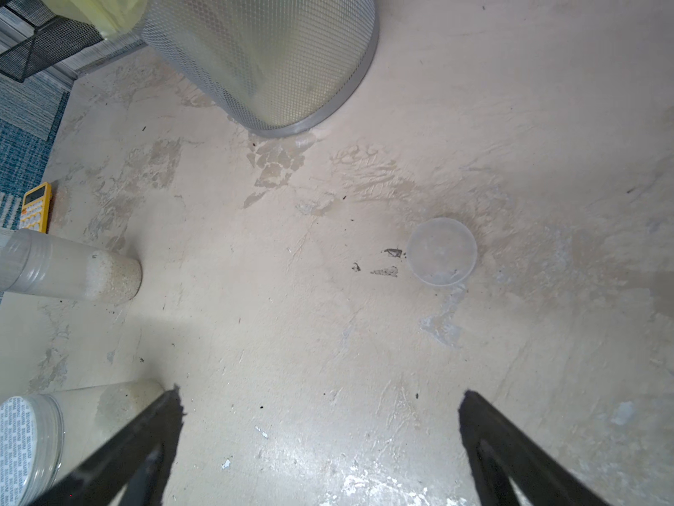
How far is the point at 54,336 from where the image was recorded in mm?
427

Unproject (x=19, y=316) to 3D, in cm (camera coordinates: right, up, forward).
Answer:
(-57.2, -10.7, 47.8)

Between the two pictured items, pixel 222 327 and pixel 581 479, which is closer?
pixel 581 479

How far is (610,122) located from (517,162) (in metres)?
0.067

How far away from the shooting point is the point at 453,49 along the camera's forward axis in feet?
0.963

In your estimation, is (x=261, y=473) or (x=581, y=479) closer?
(x=581, y=479)

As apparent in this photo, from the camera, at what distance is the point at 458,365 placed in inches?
9.04

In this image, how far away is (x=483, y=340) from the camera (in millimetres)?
228

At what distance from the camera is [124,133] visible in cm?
49.0

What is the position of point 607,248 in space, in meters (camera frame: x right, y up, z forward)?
(0.193, 0.003, 0.215)

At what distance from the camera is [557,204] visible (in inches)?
9.14

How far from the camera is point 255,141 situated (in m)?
0.366

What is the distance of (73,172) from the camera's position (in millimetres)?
527

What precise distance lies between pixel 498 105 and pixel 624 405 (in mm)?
230

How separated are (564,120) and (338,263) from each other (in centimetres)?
22.1

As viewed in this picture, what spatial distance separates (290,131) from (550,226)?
0.893 feet

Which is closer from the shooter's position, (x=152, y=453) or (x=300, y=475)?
(x=152, y=453)

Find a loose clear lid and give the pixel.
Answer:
(441, 251)
